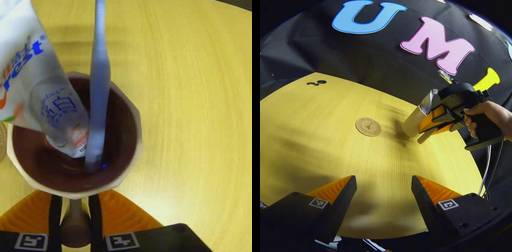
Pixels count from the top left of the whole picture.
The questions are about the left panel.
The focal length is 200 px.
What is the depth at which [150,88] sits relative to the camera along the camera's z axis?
256 millimetres

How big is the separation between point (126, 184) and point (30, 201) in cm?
14.1

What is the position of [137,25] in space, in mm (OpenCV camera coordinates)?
(29, -183, 277)

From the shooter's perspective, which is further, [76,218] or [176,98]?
[176,98]

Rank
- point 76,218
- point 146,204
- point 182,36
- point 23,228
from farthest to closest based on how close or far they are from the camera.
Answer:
point 182,36
point 146,204
point 76,218
point 23,228

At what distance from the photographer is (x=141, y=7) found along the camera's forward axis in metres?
0.288

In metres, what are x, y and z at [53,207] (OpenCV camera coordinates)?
(-0.039, 0.057, 0.100)

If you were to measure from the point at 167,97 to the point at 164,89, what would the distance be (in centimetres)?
1.4

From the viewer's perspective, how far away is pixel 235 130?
26.2 cm

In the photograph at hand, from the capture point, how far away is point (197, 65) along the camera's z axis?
0.901 ft

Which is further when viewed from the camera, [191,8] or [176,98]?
[191,8]

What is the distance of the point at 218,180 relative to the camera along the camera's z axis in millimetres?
245

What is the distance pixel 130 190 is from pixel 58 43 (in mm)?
257

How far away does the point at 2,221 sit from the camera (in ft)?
0.245

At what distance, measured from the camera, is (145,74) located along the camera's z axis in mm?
259

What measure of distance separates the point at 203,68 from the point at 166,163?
0.170m

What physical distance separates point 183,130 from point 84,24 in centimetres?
23.8

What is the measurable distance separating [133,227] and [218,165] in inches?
8.09

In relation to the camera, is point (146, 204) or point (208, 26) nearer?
point (146, 204)

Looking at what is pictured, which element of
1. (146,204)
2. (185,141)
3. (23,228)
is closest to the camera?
(23,228)

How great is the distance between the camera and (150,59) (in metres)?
0.266

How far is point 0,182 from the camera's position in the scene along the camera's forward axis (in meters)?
0.205

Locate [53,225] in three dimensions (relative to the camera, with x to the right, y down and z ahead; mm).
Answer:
(-31, 59, 80)
